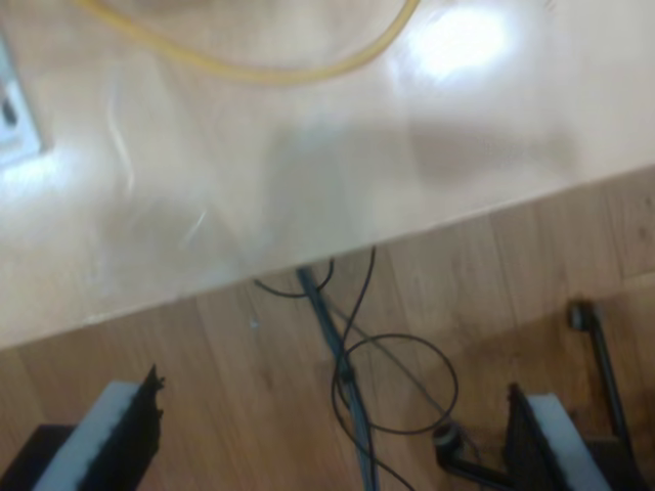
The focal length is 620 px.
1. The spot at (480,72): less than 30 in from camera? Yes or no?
yes
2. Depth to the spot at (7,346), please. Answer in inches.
Maybe 17.1 in.
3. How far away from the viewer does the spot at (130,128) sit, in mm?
Around 389 mm.
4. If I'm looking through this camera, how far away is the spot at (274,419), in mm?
About 1391 mm from the camera.
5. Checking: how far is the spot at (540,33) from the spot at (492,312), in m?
Looks like 0.997 m.
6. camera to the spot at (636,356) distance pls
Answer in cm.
129.8 cm.
